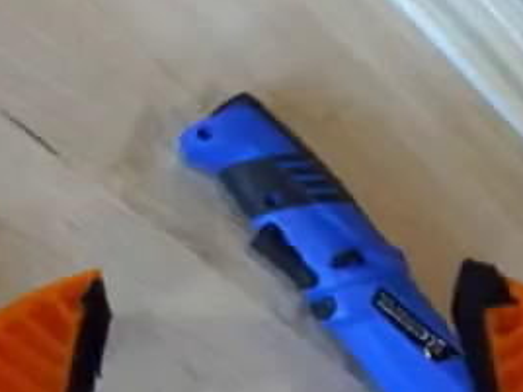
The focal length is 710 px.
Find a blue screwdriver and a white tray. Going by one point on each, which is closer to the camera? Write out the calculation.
Blue screwdriver: at (340, 295), depth: about 33.3 cm
White tray: at (516, 12), depth: about 39.8 cm
Depths: 33.3 < 39.8
Closer to the camera: blue screwdriver
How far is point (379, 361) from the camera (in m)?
0.34
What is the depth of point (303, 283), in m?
0.34
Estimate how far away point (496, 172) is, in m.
0.43
